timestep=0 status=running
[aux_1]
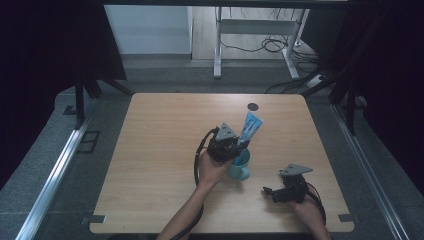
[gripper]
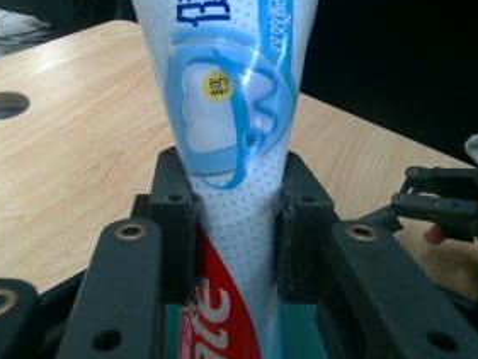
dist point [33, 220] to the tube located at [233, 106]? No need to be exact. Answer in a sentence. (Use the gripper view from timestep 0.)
The tube located at [233, 106] lies at a distance from point [33, 220] of about 22 centimeters.
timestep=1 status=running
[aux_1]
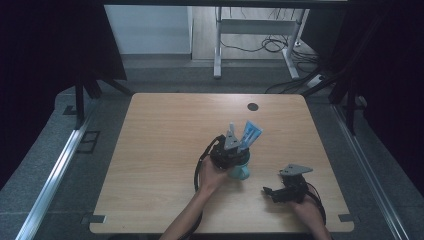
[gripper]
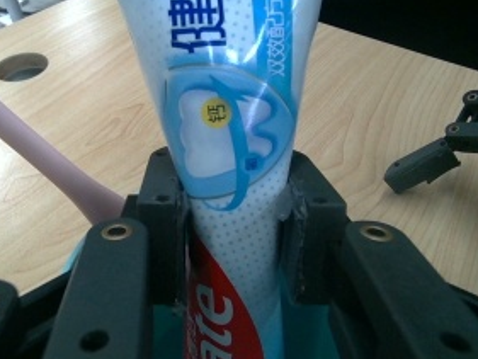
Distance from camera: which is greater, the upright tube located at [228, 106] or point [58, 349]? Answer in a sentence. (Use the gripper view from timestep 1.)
Depth comparison of the upright tube located at [228, 106] and point [58, 349]: the farther is the upright tube located at [228, 106].
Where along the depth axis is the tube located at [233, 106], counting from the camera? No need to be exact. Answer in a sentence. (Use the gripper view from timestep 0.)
From the lens, the tube located at [233, 106] is about 8 centimeters away.
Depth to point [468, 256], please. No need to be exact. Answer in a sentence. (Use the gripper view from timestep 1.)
The estimated depth of point [468, 256] from the camera is 23 centimeters.
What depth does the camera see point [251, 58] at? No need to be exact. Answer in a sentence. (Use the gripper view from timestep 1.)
The picture puts point [251, 58] at a depth of 7 centimeters.
